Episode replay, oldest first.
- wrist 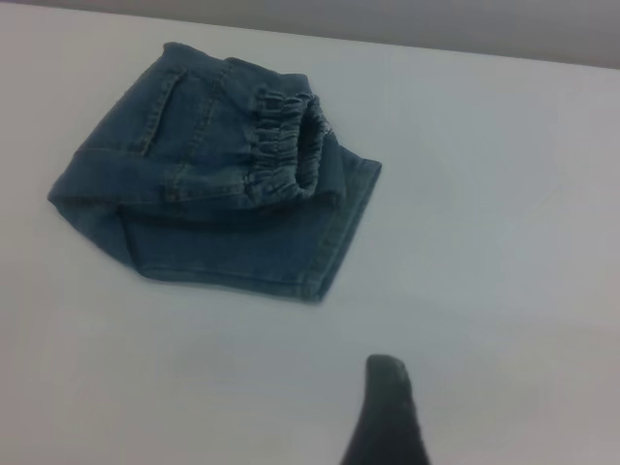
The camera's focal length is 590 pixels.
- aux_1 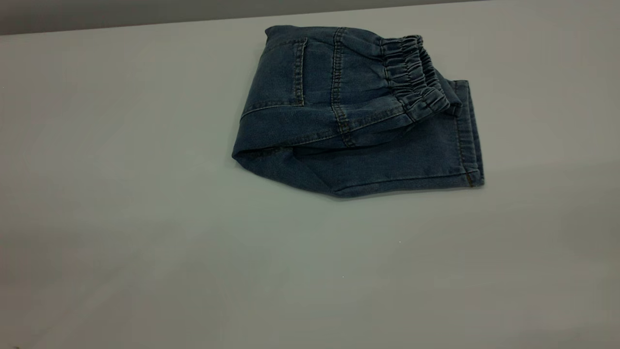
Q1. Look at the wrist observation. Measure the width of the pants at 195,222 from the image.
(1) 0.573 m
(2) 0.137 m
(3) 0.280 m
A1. 3

